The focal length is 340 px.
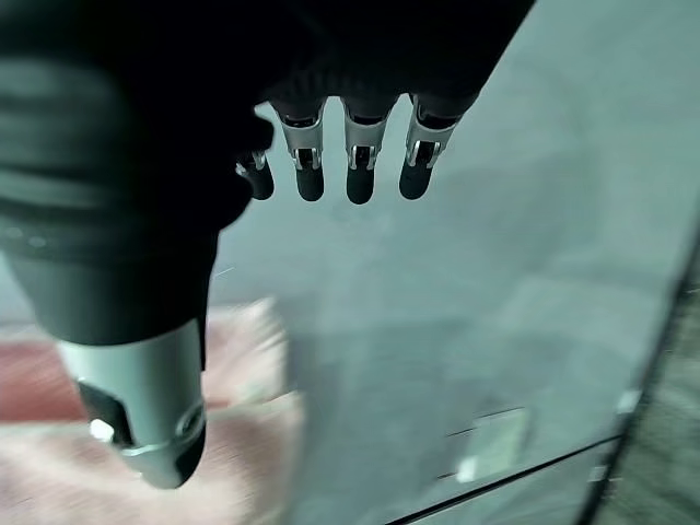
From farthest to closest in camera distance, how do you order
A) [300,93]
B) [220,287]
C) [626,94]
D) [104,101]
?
[626,94] > [220,287] > [300,93] > [104,101]

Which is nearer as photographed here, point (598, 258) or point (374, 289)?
point (374, 289)

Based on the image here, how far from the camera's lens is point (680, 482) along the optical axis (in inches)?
20.67

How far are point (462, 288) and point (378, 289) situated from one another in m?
0.092

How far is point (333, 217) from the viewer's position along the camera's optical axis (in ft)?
0.803

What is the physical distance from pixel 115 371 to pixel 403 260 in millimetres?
238

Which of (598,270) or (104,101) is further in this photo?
(598,270)

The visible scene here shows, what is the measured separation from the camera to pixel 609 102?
33.3 cm

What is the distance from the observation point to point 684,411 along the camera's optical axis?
52.7 cm

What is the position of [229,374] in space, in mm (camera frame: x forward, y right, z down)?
(242, -73, 67)

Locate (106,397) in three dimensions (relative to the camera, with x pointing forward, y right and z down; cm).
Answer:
(7.3, -4.8, 2.5)

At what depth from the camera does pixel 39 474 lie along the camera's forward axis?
20.4cm

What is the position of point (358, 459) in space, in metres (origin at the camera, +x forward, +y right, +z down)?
(0.326, 0.023, 0.170)

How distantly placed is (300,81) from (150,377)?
0.069m

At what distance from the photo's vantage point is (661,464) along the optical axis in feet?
1.799

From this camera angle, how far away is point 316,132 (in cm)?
13.0

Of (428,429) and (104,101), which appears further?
(428,429)

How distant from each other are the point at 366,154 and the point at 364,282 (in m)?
0.144

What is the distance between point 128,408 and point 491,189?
12.18 inches

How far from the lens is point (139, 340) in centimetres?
7.0

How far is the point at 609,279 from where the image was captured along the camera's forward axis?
1.388 feet

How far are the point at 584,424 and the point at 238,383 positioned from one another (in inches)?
20.76

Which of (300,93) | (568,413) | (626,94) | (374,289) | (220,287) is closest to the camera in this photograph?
(300,93)
